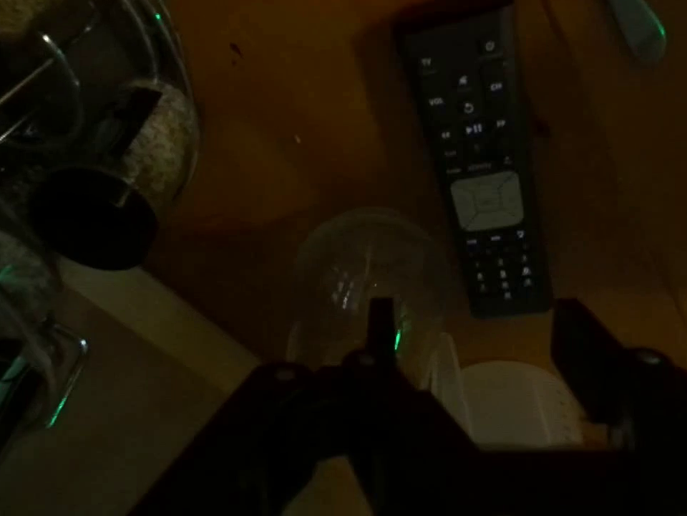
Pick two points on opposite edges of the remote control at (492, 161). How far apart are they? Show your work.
Real span ≈ 4.5 cm
Endpoints: (435, 169), (530, 156)
Span in the image = √((530 - 435)² + (169 - 156)²) = 96 px
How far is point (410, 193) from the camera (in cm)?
30.4
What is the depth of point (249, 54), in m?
0.257
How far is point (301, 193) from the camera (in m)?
0.313
